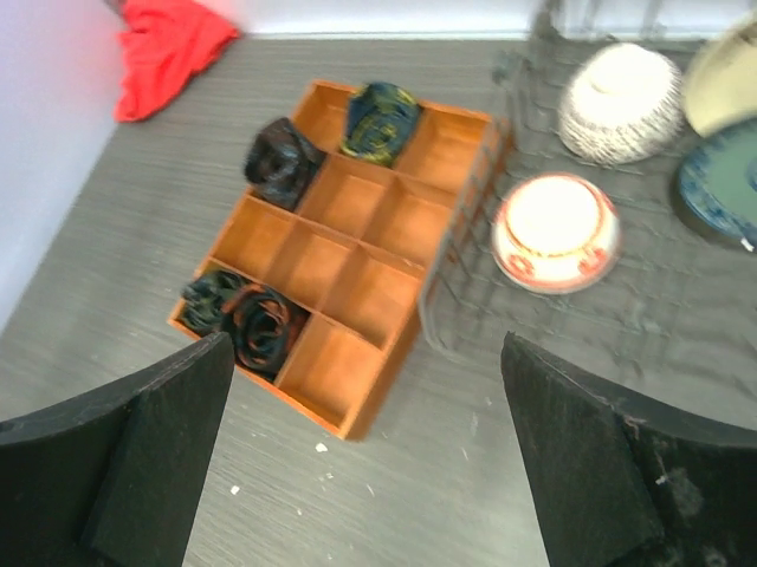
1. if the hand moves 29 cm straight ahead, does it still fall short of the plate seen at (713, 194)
nope
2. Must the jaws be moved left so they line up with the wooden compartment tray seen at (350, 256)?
yep
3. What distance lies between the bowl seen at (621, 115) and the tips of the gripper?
About 38.0 cm.
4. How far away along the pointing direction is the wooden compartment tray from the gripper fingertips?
Around 24.7 cm to go.
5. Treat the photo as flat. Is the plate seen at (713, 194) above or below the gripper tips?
In the photo, the plate seen at (713, 194) is above the gripper tips.
